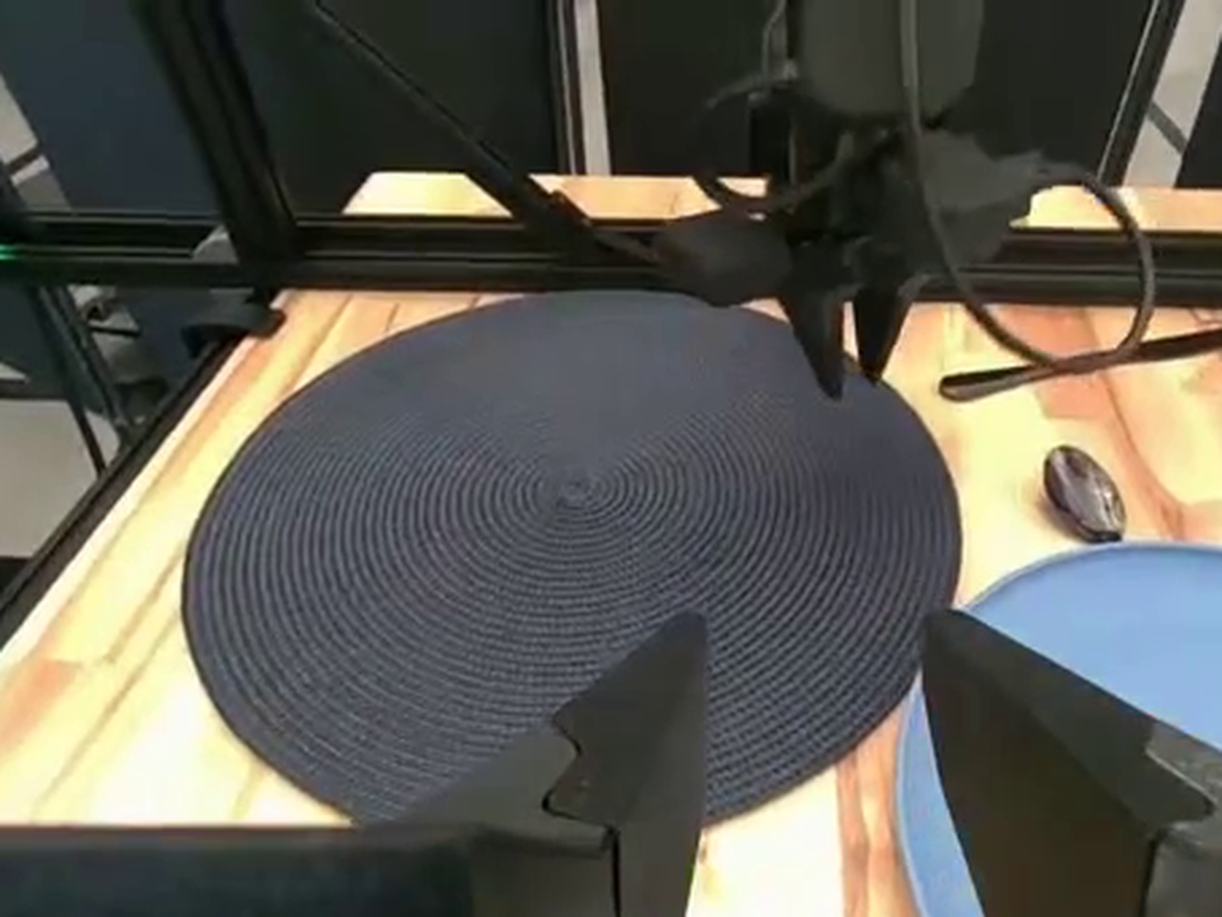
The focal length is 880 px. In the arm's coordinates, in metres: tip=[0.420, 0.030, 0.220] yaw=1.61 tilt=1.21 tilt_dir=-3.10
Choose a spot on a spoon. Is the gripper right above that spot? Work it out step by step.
Spoon: at (1085, 492)
Spot straight below the gripper: below the picture
Error right in the picture ≈ 0.162 m
Error up in the picture ≈ 0.256 m
Picture right, in the arm's axes = (cos(yaw), sin(yaw)) = (cos(1.61), sin(1.61)) = (-0.039, 0.999)
Picture up, in the arm's axes = (-sin(yaw), cos(yaw)) = (-0.999, -0.039)
Move = error right · picture right + error up · picture up = 0.162 · (-0.039, 0.999) + 0.256 · (-0.999, -0.039) = (-0.262, 0.152) m
Target = tip + move = (0.420, 0.030) + (-0.262, 0.152) = (0.158, 0.182) m
Length of the move = √((-0.262)² + 0.152²) = 0.303 m
Lined up (within 0.02 m)? 0.303 ≥ 0.02, so no
